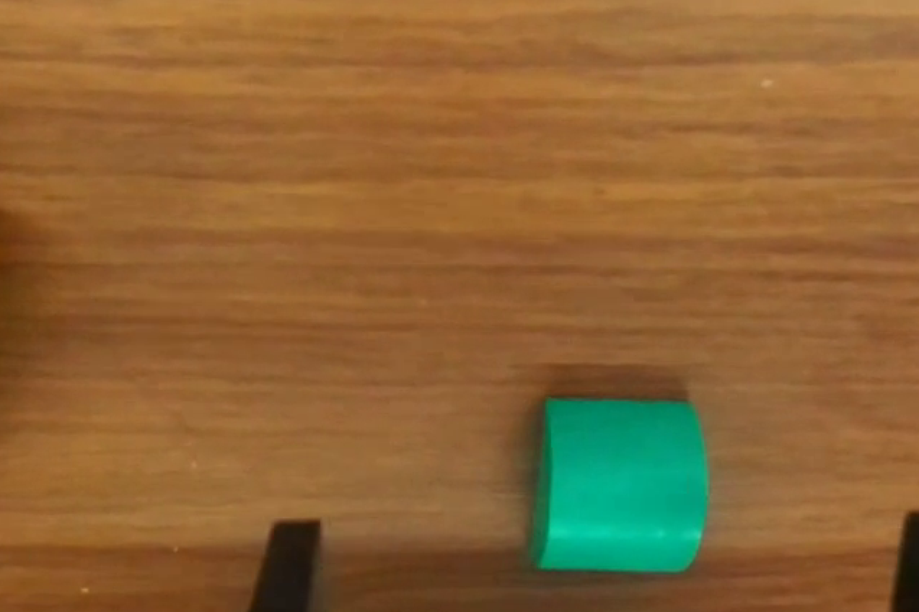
How wide is the green block at (625, 488), for grasping purposes (centimeters)? Answer: 3.0
